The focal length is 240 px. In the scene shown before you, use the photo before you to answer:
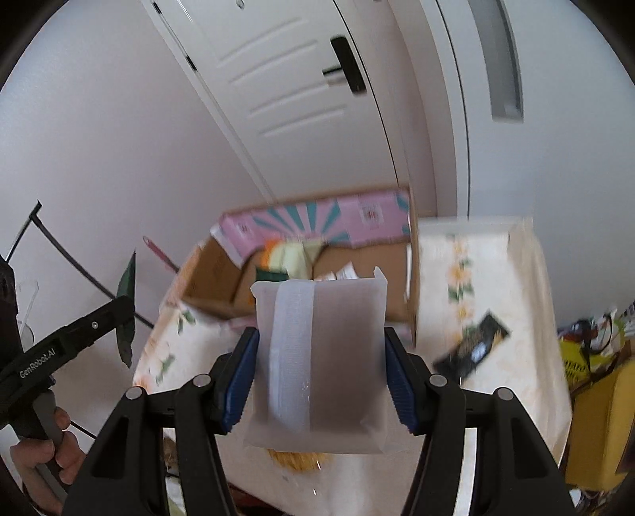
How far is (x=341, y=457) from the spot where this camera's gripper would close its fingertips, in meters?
0.18

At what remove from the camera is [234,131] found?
1.10 metres

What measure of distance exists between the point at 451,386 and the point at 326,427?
5.6cm

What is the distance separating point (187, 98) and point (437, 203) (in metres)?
1.38

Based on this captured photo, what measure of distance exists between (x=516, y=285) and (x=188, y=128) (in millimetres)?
1321

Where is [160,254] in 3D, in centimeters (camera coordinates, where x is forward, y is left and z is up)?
(63.5, 48.3, 5.2)

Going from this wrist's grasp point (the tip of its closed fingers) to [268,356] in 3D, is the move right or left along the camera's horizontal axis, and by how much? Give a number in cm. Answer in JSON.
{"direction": "left", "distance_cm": 2.4}

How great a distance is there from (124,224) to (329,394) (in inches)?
39.37

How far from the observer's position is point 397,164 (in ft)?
3.47

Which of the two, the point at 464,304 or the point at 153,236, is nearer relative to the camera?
the point at 464,304

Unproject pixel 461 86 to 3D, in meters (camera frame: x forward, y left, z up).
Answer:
(0.173, -0.157, 0.203)

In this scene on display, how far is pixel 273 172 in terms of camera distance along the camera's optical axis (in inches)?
51.06

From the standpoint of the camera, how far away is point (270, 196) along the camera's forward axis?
144.9 cm

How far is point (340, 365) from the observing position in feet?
0.33

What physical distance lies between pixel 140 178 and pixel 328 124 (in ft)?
2.82

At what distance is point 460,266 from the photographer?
0.958 feet

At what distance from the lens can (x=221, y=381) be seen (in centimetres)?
7.5

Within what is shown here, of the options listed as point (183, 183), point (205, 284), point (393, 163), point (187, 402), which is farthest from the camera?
point (393, 163)

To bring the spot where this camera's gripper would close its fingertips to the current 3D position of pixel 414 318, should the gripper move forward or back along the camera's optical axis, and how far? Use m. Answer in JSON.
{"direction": "forward", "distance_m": 0.057}

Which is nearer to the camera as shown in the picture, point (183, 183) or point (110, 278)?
point (110, 278)

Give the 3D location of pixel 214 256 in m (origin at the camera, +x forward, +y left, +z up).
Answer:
(0.377, 0.171, 0.024)

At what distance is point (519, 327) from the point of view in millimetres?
208

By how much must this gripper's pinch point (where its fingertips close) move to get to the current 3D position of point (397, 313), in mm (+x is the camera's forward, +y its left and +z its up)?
(56, -62, 3)

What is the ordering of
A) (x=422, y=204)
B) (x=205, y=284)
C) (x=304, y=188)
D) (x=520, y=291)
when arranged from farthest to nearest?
1. (x=304, y=188)
2. (x=422, y=204)
3. (x=205, y=284)
4. (x=520, y=291)

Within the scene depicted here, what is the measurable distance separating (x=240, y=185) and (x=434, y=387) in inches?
54.82

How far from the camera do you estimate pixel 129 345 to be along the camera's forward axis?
0.450ft

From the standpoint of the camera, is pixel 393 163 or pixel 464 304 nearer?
pixel 464 304
